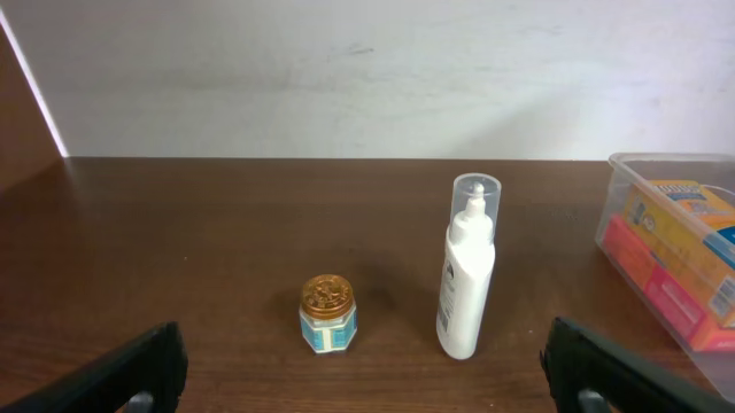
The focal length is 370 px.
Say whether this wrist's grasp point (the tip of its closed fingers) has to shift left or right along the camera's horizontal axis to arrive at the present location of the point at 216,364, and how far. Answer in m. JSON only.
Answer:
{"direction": "left", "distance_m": 0.116}

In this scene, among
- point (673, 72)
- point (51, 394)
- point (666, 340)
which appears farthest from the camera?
point (673, 72)

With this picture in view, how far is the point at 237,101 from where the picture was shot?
597 millimetres

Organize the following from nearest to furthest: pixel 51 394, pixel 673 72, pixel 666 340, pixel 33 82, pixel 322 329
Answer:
1. pixel 51 394
2. pixel 322 329
3. pixel 666 340
4. pixel 673 72
5. pixel 33 82

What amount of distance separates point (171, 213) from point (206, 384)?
283 millimetres

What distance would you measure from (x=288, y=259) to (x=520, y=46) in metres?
0.44

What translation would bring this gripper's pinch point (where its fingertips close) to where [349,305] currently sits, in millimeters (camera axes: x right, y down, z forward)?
(-13, 39, 180)

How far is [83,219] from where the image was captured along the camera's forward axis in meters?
0.47

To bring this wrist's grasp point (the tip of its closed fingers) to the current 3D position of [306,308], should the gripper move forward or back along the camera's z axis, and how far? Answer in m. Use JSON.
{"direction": "forward", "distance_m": 0.178}

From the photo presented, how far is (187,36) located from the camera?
21.63 inches

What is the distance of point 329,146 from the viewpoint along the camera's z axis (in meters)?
0.63

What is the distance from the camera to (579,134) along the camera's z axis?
1.963 feet

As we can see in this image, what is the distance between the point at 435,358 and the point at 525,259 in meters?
0.17

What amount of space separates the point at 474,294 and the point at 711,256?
0.18 m

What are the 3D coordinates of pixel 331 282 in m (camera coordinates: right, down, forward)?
(-0.029, 0.058, 0.287)

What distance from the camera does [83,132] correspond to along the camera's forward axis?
635 mm

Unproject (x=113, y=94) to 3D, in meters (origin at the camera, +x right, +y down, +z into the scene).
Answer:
(-0.416, -0.184, 0.600)

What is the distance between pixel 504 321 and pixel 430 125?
36.6 cm

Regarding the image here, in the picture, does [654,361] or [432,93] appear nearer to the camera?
[654,361]

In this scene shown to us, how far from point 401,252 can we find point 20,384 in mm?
330

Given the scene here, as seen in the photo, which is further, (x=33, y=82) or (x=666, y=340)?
(x=33, y=82)

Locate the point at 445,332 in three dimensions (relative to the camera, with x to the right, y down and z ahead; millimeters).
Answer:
(57, 94, 280)

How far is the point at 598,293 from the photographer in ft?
1.15

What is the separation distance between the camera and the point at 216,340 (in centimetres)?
30.5

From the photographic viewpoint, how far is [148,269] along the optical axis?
1.268ft

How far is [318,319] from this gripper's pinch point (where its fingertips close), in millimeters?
181

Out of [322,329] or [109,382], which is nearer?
[109,382]
